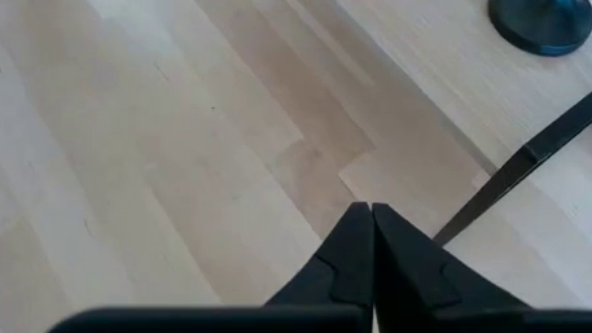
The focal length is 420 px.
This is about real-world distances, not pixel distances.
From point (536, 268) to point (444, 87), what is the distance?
0.661ft

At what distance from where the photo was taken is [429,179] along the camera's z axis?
37.7cm

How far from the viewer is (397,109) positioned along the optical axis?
0.41 meters

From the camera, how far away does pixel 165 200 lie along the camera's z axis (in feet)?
1.24

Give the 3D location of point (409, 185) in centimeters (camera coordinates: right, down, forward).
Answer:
(10.4, 1.7, 37.5)

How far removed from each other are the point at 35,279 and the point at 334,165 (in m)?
0.26

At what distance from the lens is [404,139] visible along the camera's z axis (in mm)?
394

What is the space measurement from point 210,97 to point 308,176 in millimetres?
127

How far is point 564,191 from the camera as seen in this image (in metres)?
0.37

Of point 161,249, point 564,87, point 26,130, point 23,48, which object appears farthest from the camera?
point 23,48

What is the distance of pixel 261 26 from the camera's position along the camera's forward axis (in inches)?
17.78

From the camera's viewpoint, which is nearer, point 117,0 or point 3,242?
point 3,242

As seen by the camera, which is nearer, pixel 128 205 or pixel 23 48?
pixel 128 205

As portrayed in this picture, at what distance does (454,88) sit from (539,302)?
0.21m

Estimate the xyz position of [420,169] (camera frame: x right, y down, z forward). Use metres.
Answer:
(0.115, 0.002, 0.381)

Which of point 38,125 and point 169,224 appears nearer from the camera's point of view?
point 169,224

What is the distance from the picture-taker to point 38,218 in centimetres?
37.4

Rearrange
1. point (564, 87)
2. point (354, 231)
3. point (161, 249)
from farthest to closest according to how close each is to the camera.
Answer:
point (161, 249), point (564, 87), point (354, 231)

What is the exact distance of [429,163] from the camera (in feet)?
1.26

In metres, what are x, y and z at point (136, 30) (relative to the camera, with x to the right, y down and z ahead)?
(-0.166, -0.143, 0.453)

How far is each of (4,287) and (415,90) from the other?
1.134 ft

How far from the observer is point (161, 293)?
0.35 meters

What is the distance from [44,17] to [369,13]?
1.222 ft
